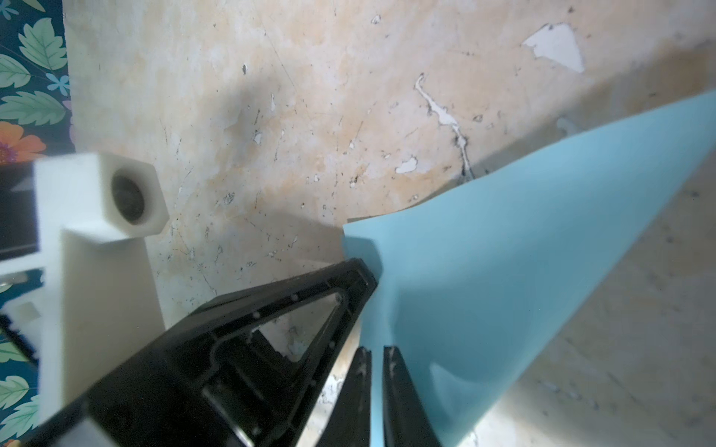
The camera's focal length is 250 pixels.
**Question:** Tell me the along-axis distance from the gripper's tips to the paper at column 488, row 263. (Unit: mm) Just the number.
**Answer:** 16

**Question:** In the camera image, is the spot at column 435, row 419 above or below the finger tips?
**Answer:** below

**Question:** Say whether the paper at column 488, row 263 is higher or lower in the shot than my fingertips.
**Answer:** higher

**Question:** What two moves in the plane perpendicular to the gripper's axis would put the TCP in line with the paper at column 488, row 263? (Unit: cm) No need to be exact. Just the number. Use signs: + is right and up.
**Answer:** [+4, +3]

